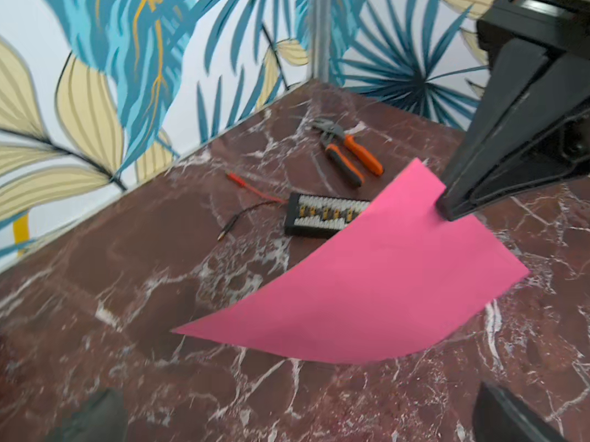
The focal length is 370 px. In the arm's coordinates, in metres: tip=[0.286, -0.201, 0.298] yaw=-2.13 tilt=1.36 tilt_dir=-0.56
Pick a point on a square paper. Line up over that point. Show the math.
Square paper: at (354, 287)
Spot straight below the gripper: below the image
Gap right in the image ≈ 0.034 m
Gap up in the image ≈ 0.089 m
Image right, in the arm's axes = (cos(yaw), sin(yaw)) = (cos(-2.13), sin(-2.13)) = (-0.531, -0.848)
Image up, in the arm's axes = (-sin(yaw), cos(yaw)) = (0.848, -0.531)
Move = gap right · image right + gap up · image up = 0.034 · (-0.531, -0.848) + 0.089 · (0.848, -0.531) = (0.057, -0.076) m
Goal = tip + move = (0.286, -0.201) + (0.057, -0.076) = (0.343, -0.277) m
Distance to move = √(0.057² + (-0.076)²) = 0.095 m
Lined up already (within 0.02 m)? 0.095 ≥ 0.02, so no
